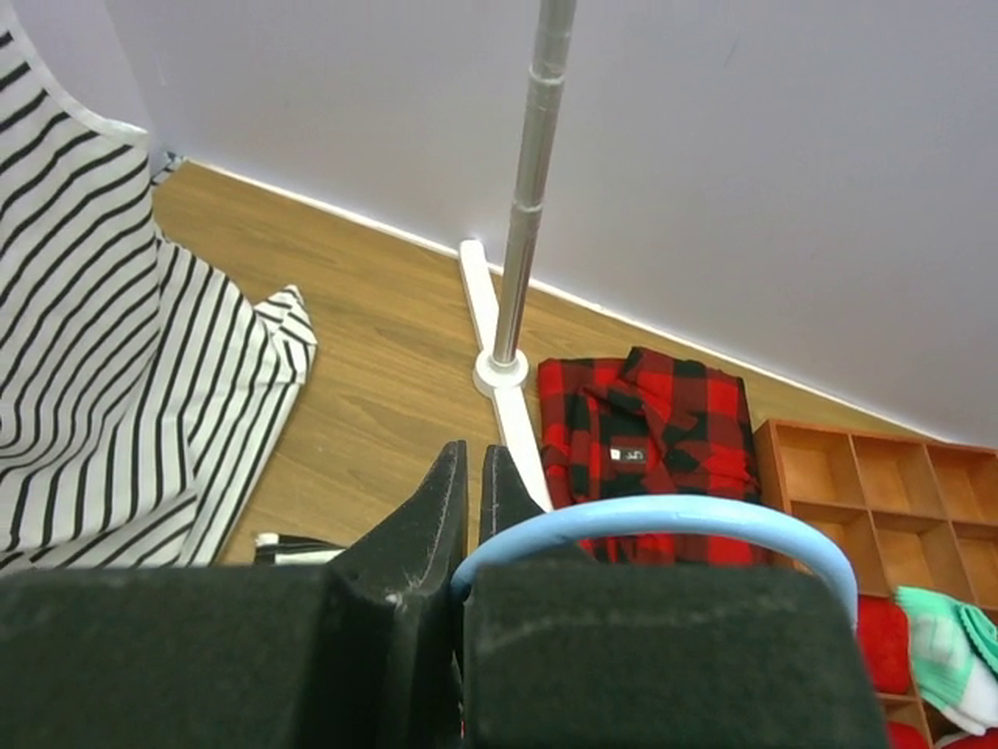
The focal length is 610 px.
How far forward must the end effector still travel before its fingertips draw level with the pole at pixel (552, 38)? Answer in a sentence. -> The axial distance from the jaws to the pole at pixel (552, 38) is 0.293 metres.
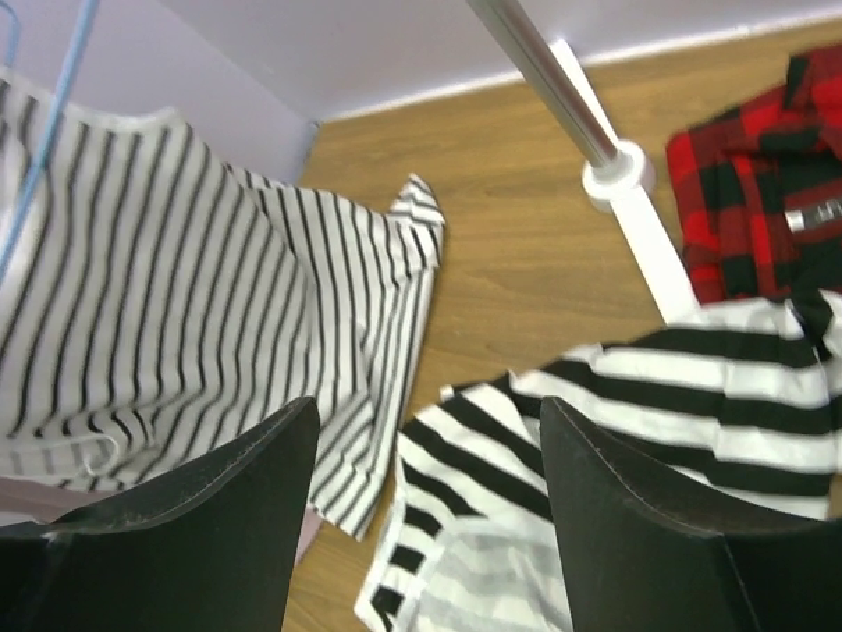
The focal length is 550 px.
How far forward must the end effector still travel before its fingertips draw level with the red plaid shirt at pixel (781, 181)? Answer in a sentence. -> The axial distance from the jaws to the red plaid shirt at pixel (781, 181) is 0.252 metres.
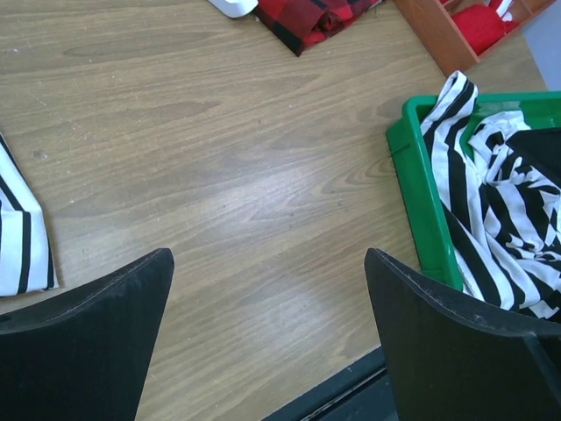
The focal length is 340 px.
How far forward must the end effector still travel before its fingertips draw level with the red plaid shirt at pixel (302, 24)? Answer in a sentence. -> The axial distance from the jaws to the red plaid shirt at pixel (302, 24) is 0.329 metres.
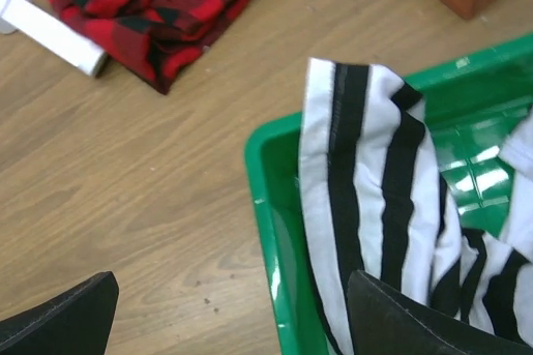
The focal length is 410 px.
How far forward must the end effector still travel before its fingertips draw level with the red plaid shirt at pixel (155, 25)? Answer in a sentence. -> The axial distance from the jaws to the red plaid shirt at pixel (155, 25) is 0.252 metres.
